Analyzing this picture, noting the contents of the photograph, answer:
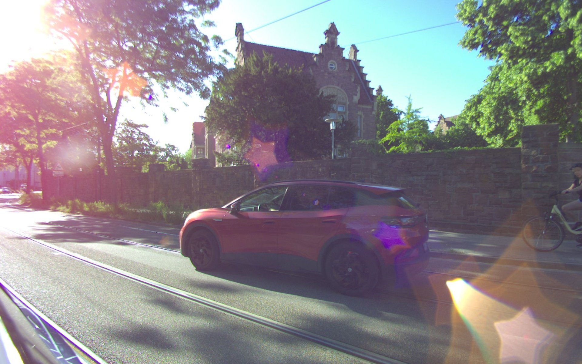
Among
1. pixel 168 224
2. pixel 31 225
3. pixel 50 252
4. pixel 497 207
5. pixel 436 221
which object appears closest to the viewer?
pixel 436 221

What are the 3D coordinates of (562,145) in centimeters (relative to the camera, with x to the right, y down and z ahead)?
(662, -84, 726)

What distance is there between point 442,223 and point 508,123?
628 inches

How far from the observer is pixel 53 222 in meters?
13.5

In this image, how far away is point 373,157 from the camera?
33.5 feet

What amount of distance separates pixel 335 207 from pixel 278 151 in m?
15.8

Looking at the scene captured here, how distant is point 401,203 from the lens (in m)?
4.00

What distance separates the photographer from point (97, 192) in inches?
989

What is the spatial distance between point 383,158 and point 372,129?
29.5 metres

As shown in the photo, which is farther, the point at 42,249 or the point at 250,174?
the point at 250,174

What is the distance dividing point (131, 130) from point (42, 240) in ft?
136

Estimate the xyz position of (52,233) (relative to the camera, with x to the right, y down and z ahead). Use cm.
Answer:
(-796, 173, 1029)

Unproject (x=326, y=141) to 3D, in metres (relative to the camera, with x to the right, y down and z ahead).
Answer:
(2.78, -2.67, 20.90)

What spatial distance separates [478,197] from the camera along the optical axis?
8346 mm

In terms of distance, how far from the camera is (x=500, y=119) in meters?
14.3

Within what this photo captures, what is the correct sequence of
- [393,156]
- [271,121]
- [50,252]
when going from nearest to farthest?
[50,252] → [393,156] → [271,121]

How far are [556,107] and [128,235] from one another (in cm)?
2142

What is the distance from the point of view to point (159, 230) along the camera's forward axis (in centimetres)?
1097

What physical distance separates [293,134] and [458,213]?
1715cm

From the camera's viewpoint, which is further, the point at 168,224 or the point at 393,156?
the point at 168,224

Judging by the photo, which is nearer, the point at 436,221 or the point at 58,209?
the point at 436,221

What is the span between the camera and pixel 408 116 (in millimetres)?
42802

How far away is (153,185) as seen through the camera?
1921 centimetres
